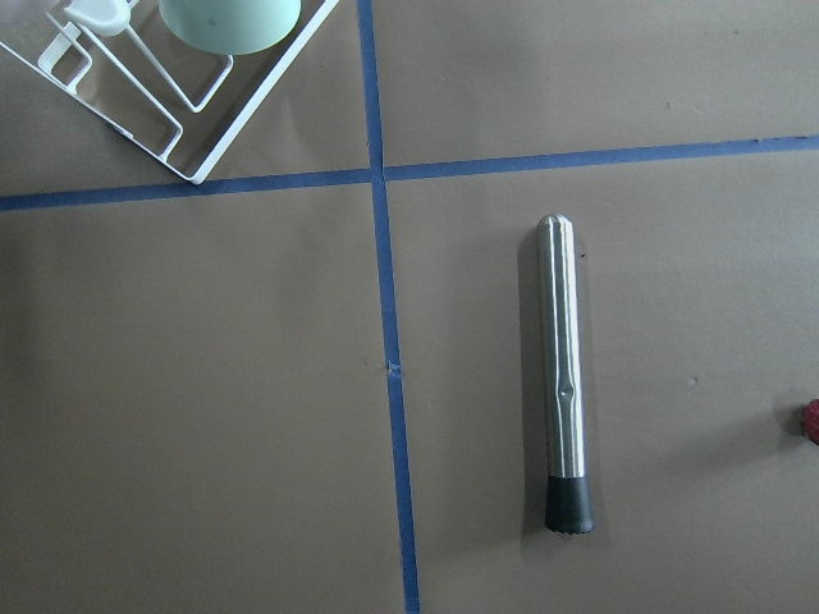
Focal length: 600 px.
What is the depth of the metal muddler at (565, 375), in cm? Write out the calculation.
Real size: about 20.5 cm
Opposite edges: (562, 216), (569, 532)
Size in pixels = sqrt((569 - 562)^2 + (532 - 216)^2) = 316 px
Depth = focal length * real size / size in pixels = 600 * 20.5 / 316 = 38.9 cm
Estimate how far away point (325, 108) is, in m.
0.409
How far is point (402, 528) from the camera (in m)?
0.403
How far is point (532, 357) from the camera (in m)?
0.408
